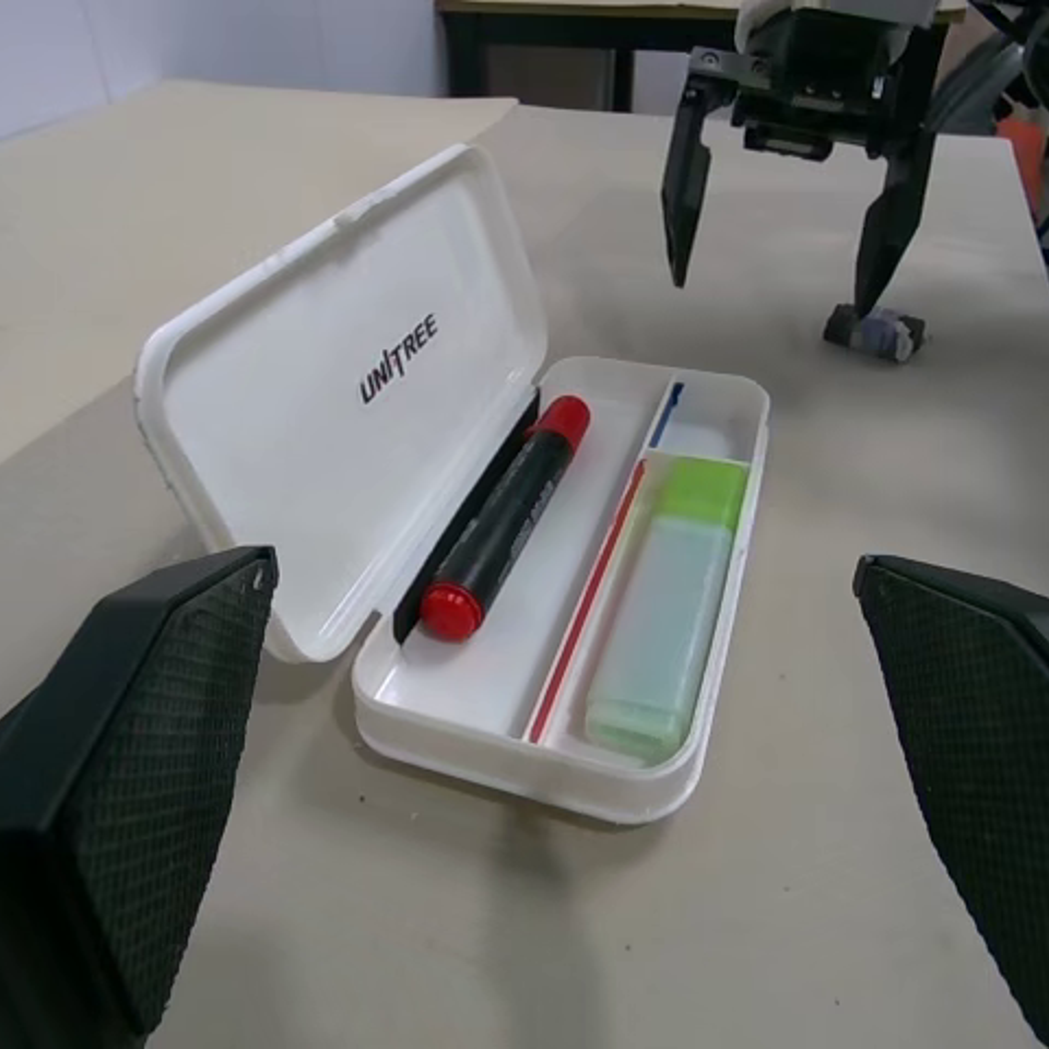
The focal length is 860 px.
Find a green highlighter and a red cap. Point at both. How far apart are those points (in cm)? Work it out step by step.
Green highlighter: pixel (645, 687), depth ≈ 20.7 cm
Red cap: pixel (451, 613), depth ≈ 22.3 cm
Offset across the image ≈ 5.1 cm
Depth offset = 22.3 - 20.7 = 1.6 cm
Total distance = sqrt(offset across the image^2 + depth offset^2) = sqrt(5.1^2 + 1.6^2) = 5.3 cm
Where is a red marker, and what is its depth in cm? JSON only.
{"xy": [475, 569], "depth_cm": 22.9}
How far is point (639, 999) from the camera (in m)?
0.161
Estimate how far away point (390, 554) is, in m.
0.231
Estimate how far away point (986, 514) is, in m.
0.277
